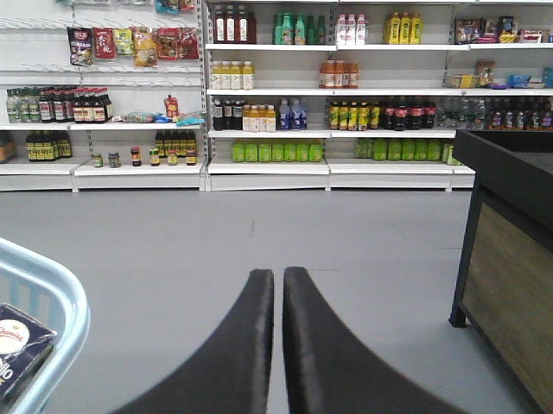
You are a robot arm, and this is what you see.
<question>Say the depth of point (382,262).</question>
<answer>83.9 in from the camera.</answer>
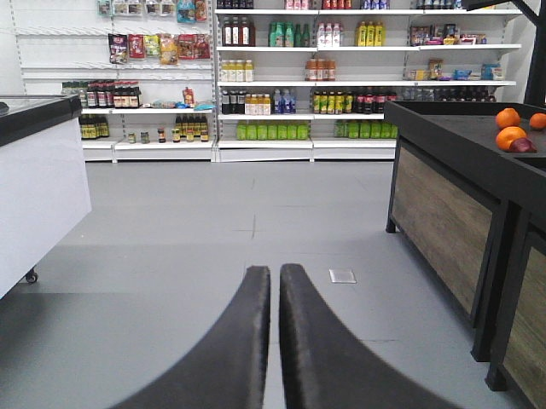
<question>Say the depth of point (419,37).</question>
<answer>154.4 in from the camera.</answer>
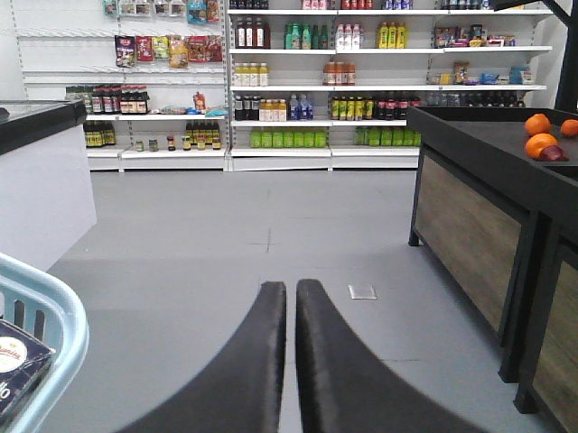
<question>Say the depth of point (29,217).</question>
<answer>54.6 in from the camera.</answer>
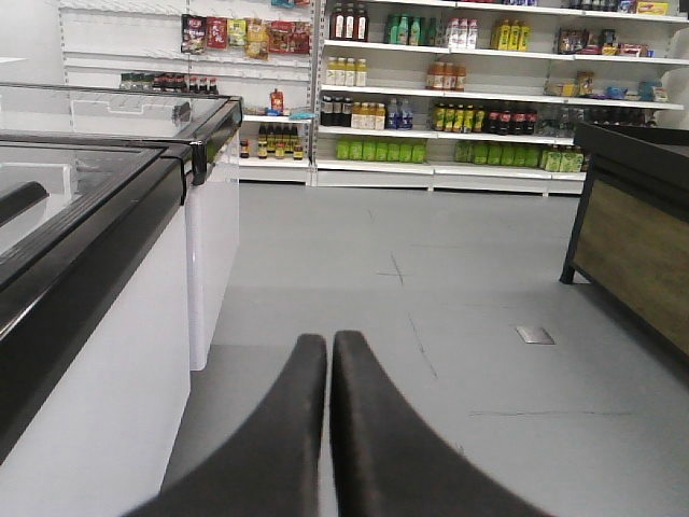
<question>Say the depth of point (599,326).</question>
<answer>85.5 in from the camera.</answer>
